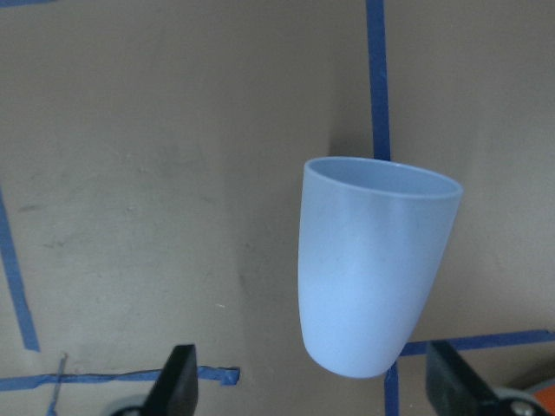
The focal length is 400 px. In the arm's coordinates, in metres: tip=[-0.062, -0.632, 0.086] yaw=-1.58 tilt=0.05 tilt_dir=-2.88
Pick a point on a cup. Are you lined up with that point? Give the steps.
Cup: pixel (378, 217)
Where the gripper would land: (301, 303)
Gap right in the picture ≈ 0.034 m
Gap up in the picture ≈ 0.050 m
Picture right, in the arm's axes = (cos(yaw), sin(yaw)) = (cos(-1.58), sin(-1.58)) = (-0.009, -1.000)
Picture up, in the arm's axes = (-sin(yaw), cos(yaw)) = (1.000, -0.009)
Move = gap right * picture right + gap up * picture up = 0.034 * (-0.009, -1.000) + 0.050 * (1.000, -0.009) = (0.050, -0.034) m
Target = tip + move = (-0.062, -0.632) + (0.050, -0.034) = (-0.012, -0.666) m
Length of the move = sqrt(0.050^2 + (-0.034)^2) = 0.060 m
Lined up (within 0.02 m)? 0.060 >= 0.02, so no
